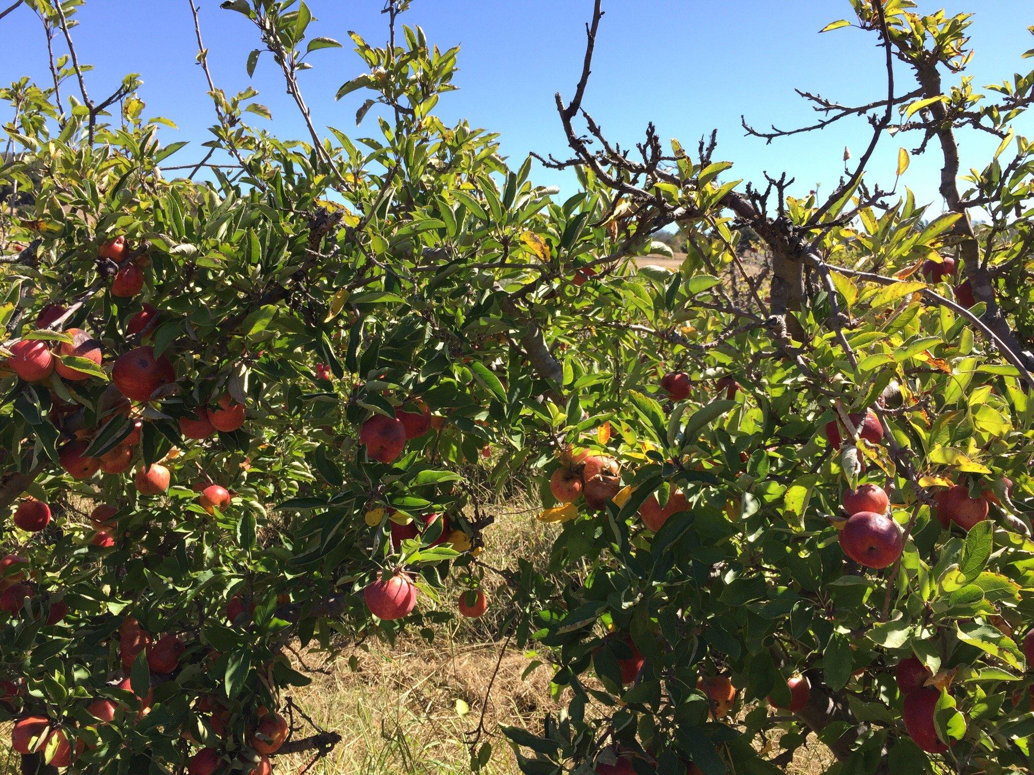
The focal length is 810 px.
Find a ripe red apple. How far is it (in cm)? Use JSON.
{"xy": [872, 540], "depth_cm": 93.4}
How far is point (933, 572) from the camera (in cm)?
92.6
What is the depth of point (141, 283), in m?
1.221
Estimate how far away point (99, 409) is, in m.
1.209
